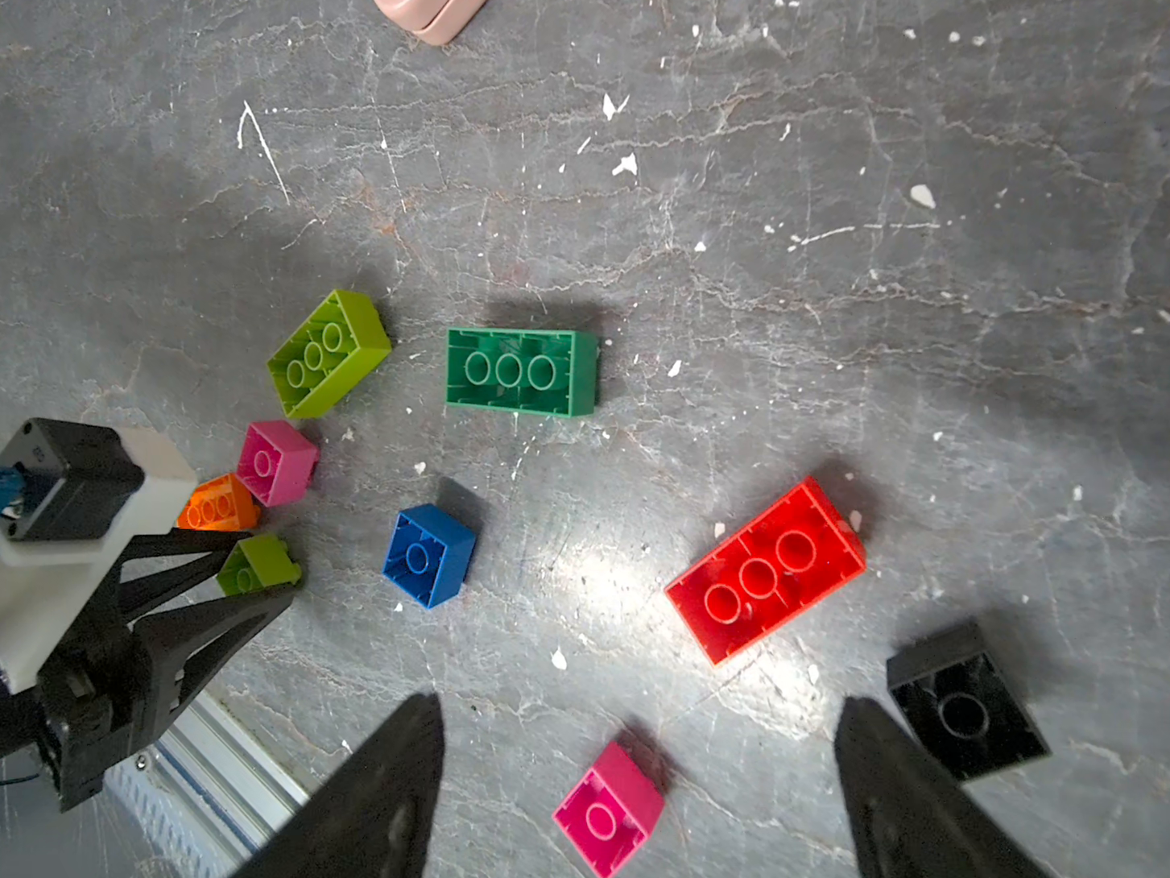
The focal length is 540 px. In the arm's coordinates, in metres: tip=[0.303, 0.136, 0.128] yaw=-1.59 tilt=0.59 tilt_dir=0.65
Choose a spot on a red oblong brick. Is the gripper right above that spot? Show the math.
Red oblong brick: at (764, 571)
Going straight down, the gripper lands at: (765, 563)
Offset right in the picture ~ -0.001 m
Offset up in the picture ~ -0.003 m
Picture right, in the arm's axes = (cos(yaw), sin(yaw)) = (cos(-1.59), sin(-1.59)) = (-0.019, -1.000)
Picture up, in the arm's axes = (-sin(yaw), cos(yaw)) = (1.000, -0.019)
Move = offset right * picture right + offset up * picture up = -0.001 * (-0.019, -1.000) + (-0.003) * (1.000, -0.019) = (-0.003, 0.001) m
New position = tip + move = (0.303, 0.136) + (-0.003, 0.001) = (0.300, 0.137) m
Length of the move = sqrt((-0.003)**2 + 0.001**2) = 0.003 m
Lined up (within 0.02 m)? 0.003 < 0.02, so yes
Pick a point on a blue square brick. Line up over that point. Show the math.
Blue square brick: at (427, 554)
Going straight down, the gripper lands at: (765, 563)
Offset right in the picture ~ -0.155 m
Offset up in the picture ~ -0.014 m
Picture right, in the arm's axes = (cos(yaw), sin(yaw)) = (cos(-1.59), sin(-1.59)) = (-0.019, -1.000)
Picture up, in the arm's axes = (-sin(yaw), cos(yaw)) = (1.000, -0.019)
Move = offset right * picture right + offset up * picture up = -0.155 * (-0.019, -1.000) + (-0.014) * (1.000, -0.019) = (-0.011, 0.155) m
New position = tip + move = (0.303, 0.136) + (-0.011, 0.155) = (0.292, 0.291) m
Length of the move = sqrt((-0.011)**2 + 0.155**2) = 0.155 m
Lined up before the move (within 0.02 m)? 0.155 >= 0.02, so no
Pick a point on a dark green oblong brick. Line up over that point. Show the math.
Dark green oblong brick: at (522, 369)
Going straight down, the gripper lands at: (765, 563)
Offset right in the picture ~ -0.100 m
Offset up in the picture ~ 0.064 m
Picture right, in the arm's axes = (cos(yaw), sin(yaw)) = (cos(-1.59), sin(-1.59)) = (-0.019, -1.000)
Picture up, in the arm's axes = (-sin(yaw), cos(yaw)) = (1.000, -0.019)
Move = offset right * picture right + offset up * picture up = -0.100 * (-0.019, -1.000) + 0.064 * (1.000, -0.019) = (0.066, 0.099) m
New position = tip + move = (0.303, 0.136) + (0.066, 0.099) = (0.369, 0.235) m
Length of the move = sqrt(0.066**2 + 0.099**2) = 0.119 m
Lined up before the move (within 0.02 m)? 0.119 >= 0.02, so no
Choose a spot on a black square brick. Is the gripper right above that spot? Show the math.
Black square brick: at (968, 714)
Going straight down, the gripper lands at: (765, 563)
Offset right in the picture ~ 0.063 m
Offset up in the picture ~ -0.037 m
Picture right, in the arm's axes = (cos(yaw), sin(yaw)) = (cos(-1.59), sin(-1.59)) = (-0.019, -1.000)
Picture up, in the arm's axes = (-sin(yaw), cos(yaw)) = (1.000, -0.019)
Move = offset right * picture right + offset up * picture up = 0.063 * (-0.019, -1.000) + (-0.037) * (1.000, -0.019) = (-0.038, -0.062) m
New position = tip + move = (0.303, 0.136) + (-0.038, -0.062) = (0.265, 0.074) m
Length of the move = sqrt((-0.038)**2 + (-0.062)**2) = 0.073 m
Lined up (within 0.02 m)? 0.073 >= 0.02, so no
